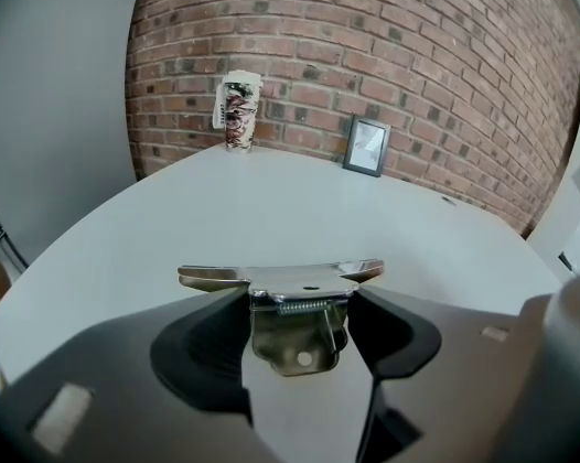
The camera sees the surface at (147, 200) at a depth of 18.7cm.
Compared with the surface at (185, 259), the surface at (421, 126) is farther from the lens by 21.0cm.
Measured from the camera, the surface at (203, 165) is 29.2cm away.
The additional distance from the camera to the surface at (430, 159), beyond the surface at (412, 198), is 5.7cm.
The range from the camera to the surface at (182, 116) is 41.1cm.
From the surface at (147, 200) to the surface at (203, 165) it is 13.9cm.
